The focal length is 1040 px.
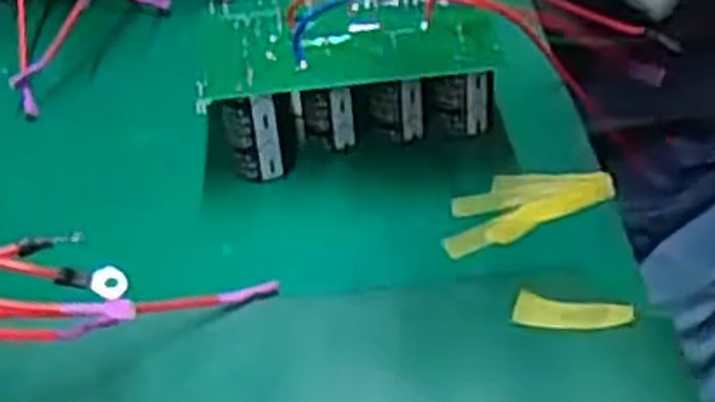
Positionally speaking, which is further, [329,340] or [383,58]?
[383,58]

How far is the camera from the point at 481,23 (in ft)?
1.854

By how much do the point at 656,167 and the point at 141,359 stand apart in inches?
22.25

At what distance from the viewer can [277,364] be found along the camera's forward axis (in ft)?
1.445

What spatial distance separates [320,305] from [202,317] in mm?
53

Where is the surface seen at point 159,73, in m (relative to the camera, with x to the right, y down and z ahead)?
(-0.125, -0.080, 0.659)

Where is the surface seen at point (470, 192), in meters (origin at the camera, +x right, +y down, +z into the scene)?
(0.059, -0.004, 0.539)

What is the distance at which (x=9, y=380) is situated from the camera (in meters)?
0.432

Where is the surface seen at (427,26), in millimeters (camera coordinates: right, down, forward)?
(37, -93, 563)

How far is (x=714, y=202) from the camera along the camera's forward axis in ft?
2.907

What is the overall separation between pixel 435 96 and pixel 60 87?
23.7 cm

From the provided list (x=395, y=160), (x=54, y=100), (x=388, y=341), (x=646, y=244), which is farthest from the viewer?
(x=646, y=244)

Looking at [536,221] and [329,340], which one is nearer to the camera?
[329,340]

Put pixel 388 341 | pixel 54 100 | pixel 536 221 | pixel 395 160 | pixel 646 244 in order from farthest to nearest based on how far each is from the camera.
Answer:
pixel 646 244 > pixel 54 100 > pixel 395 160 > pixel 536 221 > pixel 388 341

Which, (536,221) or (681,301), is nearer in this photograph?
(536,221)

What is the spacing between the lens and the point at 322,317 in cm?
46.2

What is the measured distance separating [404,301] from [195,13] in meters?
0.330

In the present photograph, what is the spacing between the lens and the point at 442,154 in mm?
567

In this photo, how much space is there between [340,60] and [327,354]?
16.8cm

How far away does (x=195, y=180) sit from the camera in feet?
1.840

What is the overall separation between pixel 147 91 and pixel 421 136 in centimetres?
18.2

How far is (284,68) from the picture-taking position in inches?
21.09

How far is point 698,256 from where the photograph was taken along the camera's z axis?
0.897 meters
